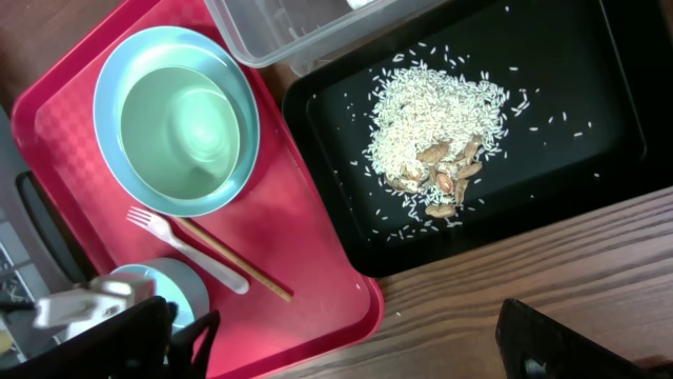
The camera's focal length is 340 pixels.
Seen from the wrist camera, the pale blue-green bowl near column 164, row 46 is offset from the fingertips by 6.5 in left.
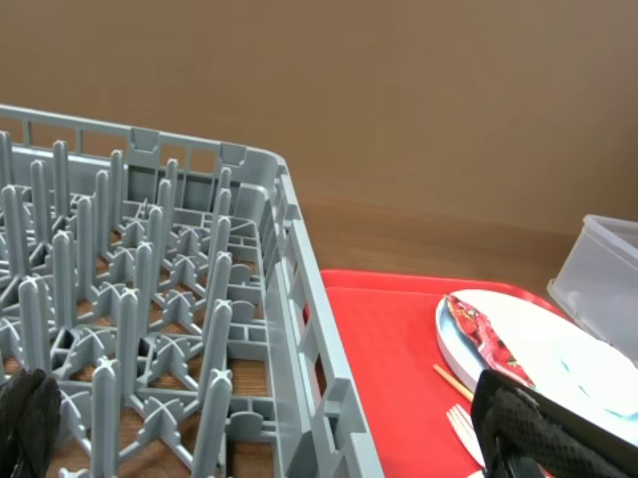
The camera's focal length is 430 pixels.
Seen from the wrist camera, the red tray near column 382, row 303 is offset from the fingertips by 4.6 in right.
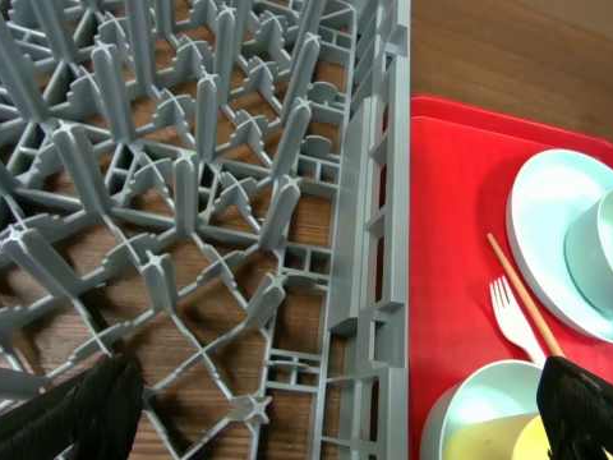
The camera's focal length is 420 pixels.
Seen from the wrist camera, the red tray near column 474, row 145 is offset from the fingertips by 4.9 in right.
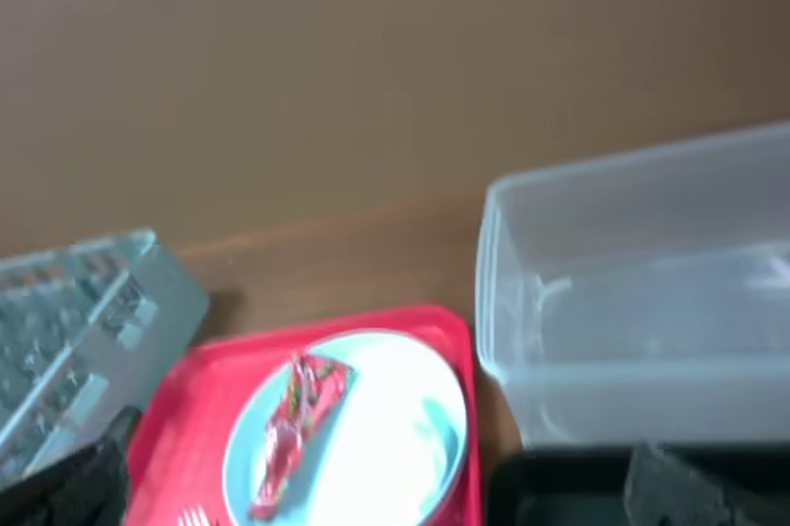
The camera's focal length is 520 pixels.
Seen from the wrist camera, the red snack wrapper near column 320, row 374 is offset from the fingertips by 1.9 in left.
